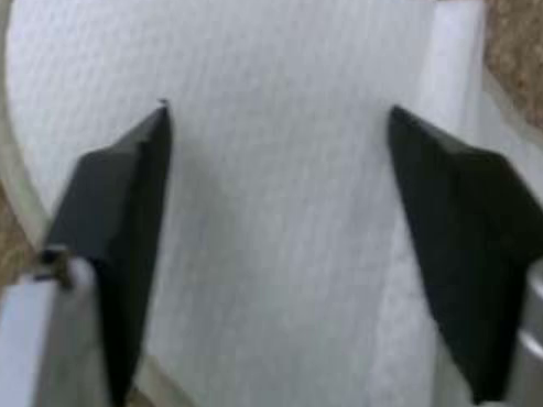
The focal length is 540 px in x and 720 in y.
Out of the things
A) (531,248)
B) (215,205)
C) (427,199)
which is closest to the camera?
(531,248)

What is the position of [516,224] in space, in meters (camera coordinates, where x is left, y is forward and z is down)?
(-0.040, 0.090, 0.003)

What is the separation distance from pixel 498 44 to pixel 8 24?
0.482 ft

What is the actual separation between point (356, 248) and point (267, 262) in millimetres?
23

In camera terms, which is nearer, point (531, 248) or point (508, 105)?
point (531, 248)

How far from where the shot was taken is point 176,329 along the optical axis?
134 millimetres

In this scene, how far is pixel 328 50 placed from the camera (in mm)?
143

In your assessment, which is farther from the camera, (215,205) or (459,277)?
(215,205)

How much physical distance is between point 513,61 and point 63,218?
135 millimetres

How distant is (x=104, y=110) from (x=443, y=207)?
0.088 meters

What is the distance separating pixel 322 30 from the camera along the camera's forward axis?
14.4 cm

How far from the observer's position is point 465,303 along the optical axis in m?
0.099

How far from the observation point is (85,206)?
0.295ft

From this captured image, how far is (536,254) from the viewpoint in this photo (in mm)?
86

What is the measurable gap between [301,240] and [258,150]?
0.069ft

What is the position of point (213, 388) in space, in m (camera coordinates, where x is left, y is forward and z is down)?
(0.014, 0.132, 0.034)

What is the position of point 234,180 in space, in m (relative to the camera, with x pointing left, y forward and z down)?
(0.010, 0.140, -0.005)

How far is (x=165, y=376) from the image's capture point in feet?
0.436

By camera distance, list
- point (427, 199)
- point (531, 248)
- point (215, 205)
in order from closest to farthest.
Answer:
point (531, 248), point (427, 199), point (215, 205)

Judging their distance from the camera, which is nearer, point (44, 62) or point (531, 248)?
point (531, 248)

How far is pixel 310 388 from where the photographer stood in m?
0.131

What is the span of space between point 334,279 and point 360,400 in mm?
23

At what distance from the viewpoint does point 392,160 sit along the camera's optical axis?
133mm
